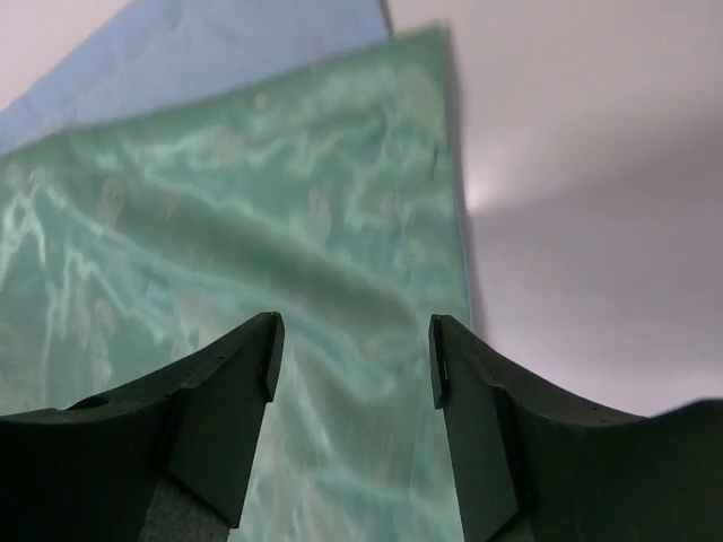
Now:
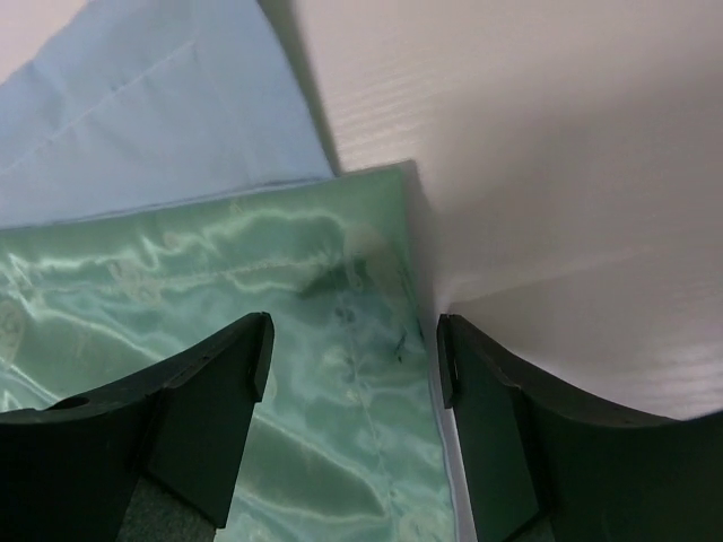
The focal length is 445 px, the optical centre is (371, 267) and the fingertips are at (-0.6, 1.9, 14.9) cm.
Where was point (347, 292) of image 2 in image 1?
[395, 128]
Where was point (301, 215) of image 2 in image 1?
[362, 72]
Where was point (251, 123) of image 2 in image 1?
[329, 6]
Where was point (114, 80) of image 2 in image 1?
out of view
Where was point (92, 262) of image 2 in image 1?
[191, 137]
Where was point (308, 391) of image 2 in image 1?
[357, 220]
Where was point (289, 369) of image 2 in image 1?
[344, 203]
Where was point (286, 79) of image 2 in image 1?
out of view
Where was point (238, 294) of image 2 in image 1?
[310, 143]
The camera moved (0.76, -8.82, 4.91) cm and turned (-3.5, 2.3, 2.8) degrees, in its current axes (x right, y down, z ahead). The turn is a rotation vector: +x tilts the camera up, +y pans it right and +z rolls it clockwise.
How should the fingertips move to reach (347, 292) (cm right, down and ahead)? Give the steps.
Same point in image 1: (395, 128)
Lens distortion: small
With the camera's turn undone = (395, 128) rotated by (3.5, -2.3, -2.8) degrees = (370, 97)
Disparity in y = 97 - 292 = -195 px
Pixels from centre = 97 - 267 = -170 px
Depth = (focal length * move down - pixels from centre * move ahead) / disparity = (445 * (-8.82) - (-170) * 4.91) / (-195) = (-3924.9 - (-834.7)) / (-195) = -3090.2 / (-195) = 15.8 cm
Right of the camera = (x - centre x) * depth / focal length = (347 - 371) * 15.8 / 445 = -0.9 cm
Down from the camera = (y - centre y) * depth / focal length = (292 - 267) * 15.8 / 445 = 0.9 cm
Offset = (right, down, depth) - fingertips = (-0.9, 0.9, 15.8) - (-0.6, 1.9, 14.9) = (-0.3, -1.0, 0.9) cm
Between the fingers? maybe
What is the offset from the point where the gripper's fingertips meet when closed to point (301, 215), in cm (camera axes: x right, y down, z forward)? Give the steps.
Same point in image 1: (362, 72)
Lens distortion: small
With the camera's turn undone = (362, 72) rotated by (3.5, -2.3, -2.8) degrees = (333, 39)
Disparity in y = 39 - 215 = -176 px
Pixels from centre = 39 - 267 = -228 px
Depth = (focal length * move down - pixels from centre * move ahead) / disparity = (445 * (-8.82) - (-228) * 4.91) / (-176) = (-3924.9 - (-1119.48)) / (-176) = -2805.42 / (-176) = 15.9 cm
Right of the camera = (x - centre x) * depth / focal length = (301 - 371) * 15.9 / 445 = -2.5 cm
Down from the camera = (y - centre y) * depth / focal length = (215 - 267) * 15.9 / 445 = -1.9 cm
Offset = (right, down, depth) - fingertips = (-2.5, -1.9, 15.9) - (-0.6, 1.9, 14.9) = (-1.9, -3.8, 1.0) cm
Between the fingers? no
